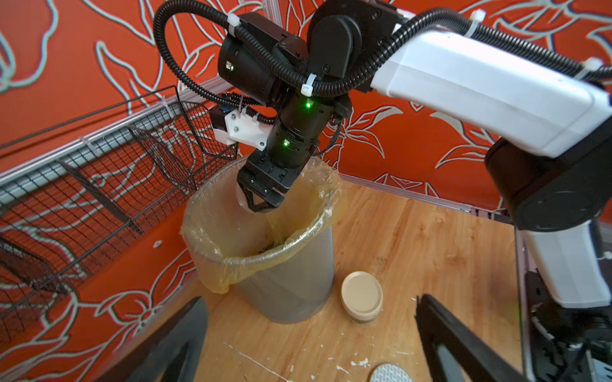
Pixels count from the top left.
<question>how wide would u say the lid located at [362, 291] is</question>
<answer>7.8 cm</answer>
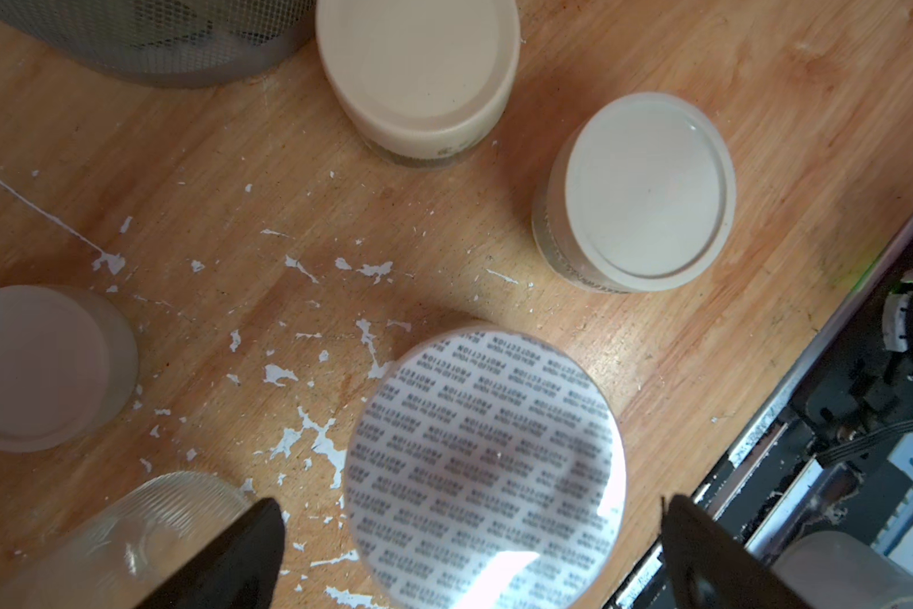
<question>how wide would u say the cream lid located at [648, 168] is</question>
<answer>7.7 cm</answer>
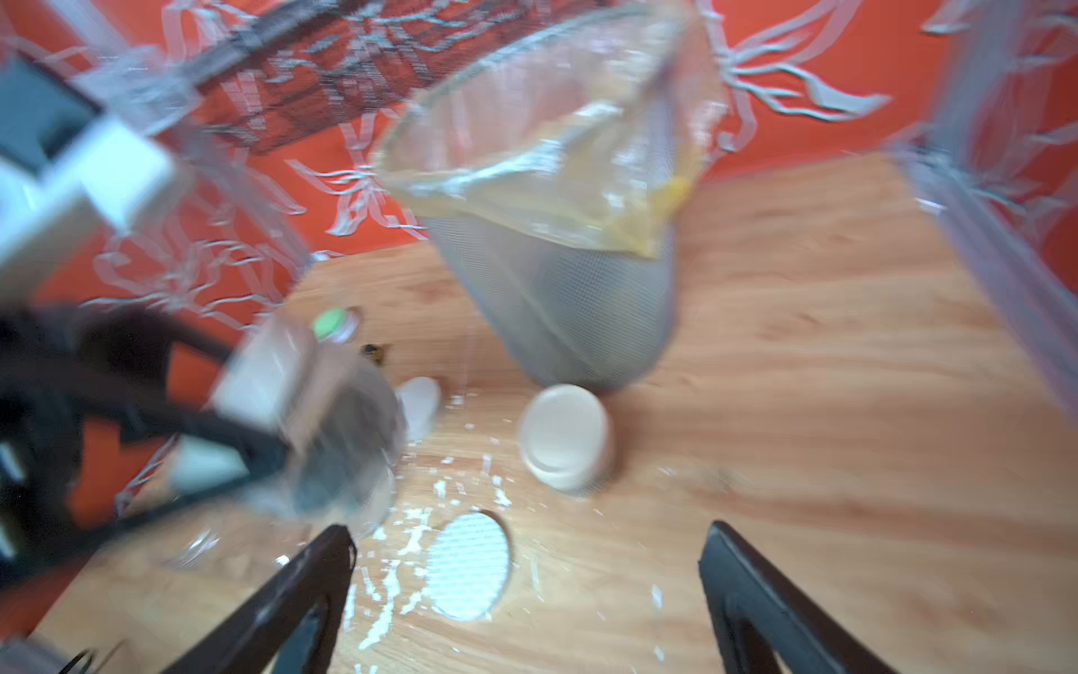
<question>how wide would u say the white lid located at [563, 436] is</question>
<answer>8.1 cm</answer>
